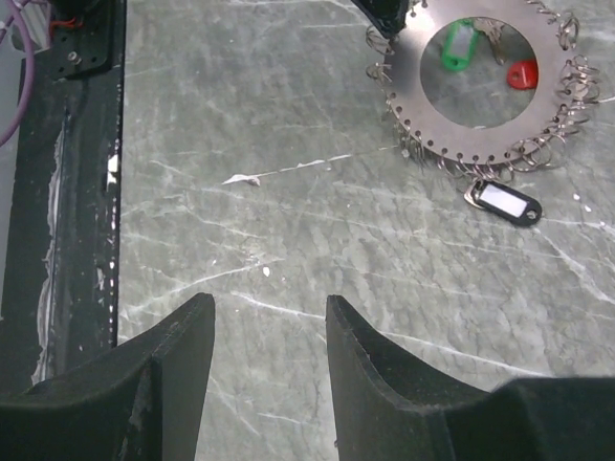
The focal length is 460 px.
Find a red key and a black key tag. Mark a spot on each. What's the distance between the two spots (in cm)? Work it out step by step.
Red key: at (525, 68), depth ≈ 34.4 cm
Black key tag: at (490, 196), depth ≈ 32.4 cm
Gap across the image ≈ 10.6 cm
Depth gap = 34.4 − 32.4 = 2.0 cm
Distance = √(gap across the image² + depth gap²) = √(10.6² + 2.0²) = 10.8 cm
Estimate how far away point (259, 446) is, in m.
0.322
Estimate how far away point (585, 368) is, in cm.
28.3
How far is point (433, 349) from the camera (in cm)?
31.0
